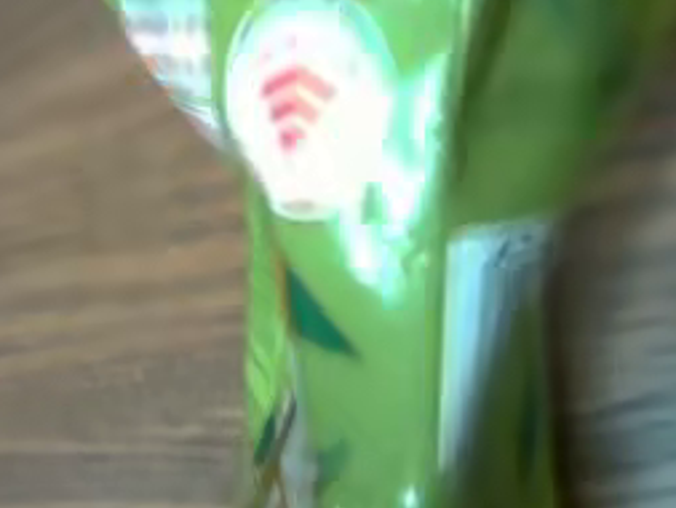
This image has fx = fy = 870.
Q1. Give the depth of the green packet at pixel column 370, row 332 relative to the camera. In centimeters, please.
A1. 9.3 cm

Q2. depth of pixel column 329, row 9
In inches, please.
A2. 3.3 in

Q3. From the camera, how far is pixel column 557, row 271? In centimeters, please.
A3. 12.2 cm

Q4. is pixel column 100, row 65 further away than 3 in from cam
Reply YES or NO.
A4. YES

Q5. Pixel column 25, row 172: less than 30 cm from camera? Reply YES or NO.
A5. YES

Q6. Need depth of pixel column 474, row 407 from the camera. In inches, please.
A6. 3.8 in

